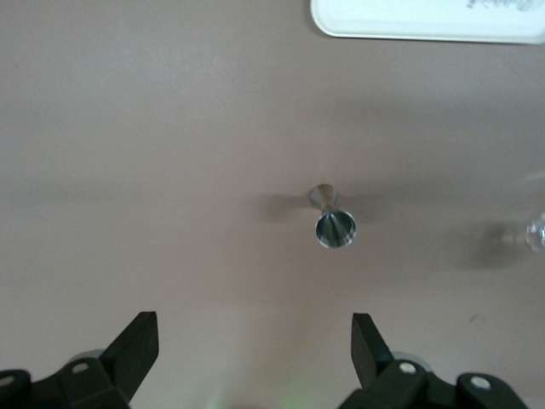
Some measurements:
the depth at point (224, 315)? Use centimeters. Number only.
56.1
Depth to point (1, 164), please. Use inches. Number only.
18.7
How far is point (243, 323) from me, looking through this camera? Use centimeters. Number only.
56.6
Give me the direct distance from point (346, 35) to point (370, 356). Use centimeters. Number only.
39.8
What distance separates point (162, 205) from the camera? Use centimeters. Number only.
49.3
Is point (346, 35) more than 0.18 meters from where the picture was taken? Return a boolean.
True
